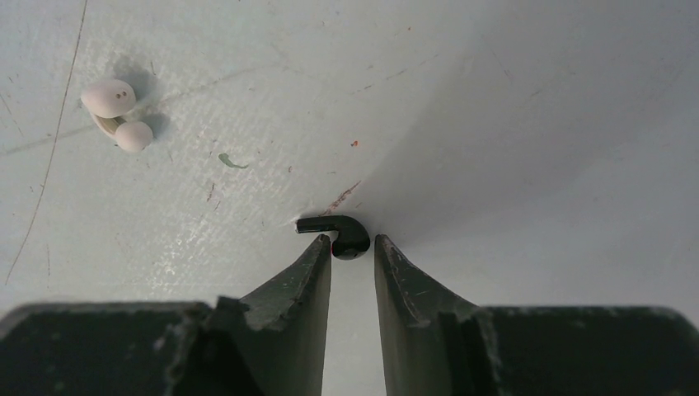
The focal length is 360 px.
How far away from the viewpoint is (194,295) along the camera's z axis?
182mm

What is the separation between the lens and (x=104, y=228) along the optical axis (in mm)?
169

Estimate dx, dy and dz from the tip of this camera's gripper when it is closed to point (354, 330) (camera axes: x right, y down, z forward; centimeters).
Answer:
(0.2, 4.8, 2.8)

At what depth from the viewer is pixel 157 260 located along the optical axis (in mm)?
174

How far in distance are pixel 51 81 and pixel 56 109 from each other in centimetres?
1.1

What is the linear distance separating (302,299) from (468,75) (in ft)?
0.289

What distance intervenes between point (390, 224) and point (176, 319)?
0.117 m

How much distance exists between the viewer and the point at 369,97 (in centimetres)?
12.4

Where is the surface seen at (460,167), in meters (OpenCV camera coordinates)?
(0.040, -0.011, 0.131)

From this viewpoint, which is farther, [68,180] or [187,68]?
[68,180]

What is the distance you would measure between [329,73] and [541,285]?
0.123 m

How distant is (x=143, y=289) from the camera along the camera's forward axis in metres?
0.185

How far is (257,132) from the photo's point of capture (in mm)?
136

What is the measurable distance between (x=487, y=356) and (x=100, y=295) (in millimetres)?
221

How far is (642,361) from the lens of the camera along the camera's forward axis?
3.1 cm

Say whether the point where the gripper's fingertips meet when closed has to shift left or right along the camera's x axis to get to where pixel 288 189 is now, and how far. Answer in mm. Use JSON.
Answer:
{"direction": "left", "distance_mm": 26}

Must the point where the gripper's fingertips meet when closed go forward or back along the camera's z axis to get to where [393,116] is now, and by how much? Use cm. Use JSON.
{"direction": "back", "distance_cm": 2.3}

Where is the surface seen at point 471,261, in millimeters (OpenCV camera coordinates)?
(50, 26, 149)

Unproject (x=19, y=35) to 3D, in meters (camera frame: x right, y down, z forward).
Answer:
(-0.124, -0.061, 0.131)

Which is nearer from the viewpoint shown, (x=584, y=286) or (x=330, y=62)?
(x=330, y=62)

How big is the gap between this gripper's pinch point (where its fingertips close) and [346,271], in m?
0.019

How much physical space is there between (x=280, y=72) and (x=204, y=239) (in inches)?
3.39

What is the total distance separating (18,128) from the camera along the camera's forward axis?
150 millimetres

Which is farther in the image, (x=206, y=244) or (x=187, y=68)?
(x=206, y=244)

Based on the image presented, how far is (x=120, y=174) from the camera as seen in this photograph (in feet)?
0.504
